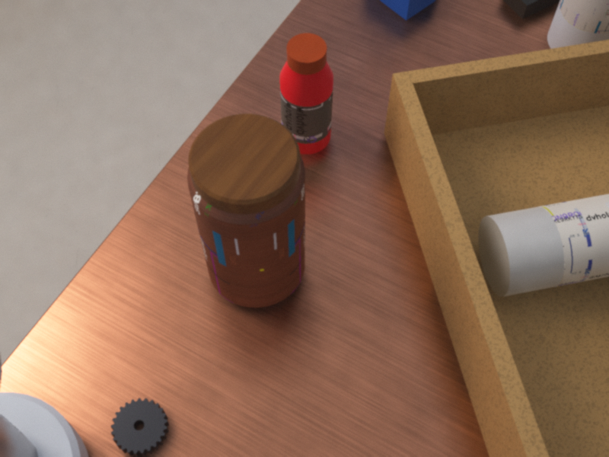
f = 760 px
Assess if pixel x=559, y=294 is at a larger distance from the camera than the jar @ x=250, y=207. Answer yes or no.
Yes
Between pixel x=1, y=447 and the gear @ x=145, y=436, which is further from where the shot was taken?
gear @ x=145, y=436
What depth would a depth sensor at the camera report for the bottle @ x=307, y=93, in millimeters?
580
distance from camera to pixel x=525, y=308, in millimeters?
569
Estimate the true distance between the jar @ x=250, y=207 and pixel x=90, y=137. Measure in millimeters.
1302
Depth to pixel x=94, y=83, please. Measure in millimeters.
1744
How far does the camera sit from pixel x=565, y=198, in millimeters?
619
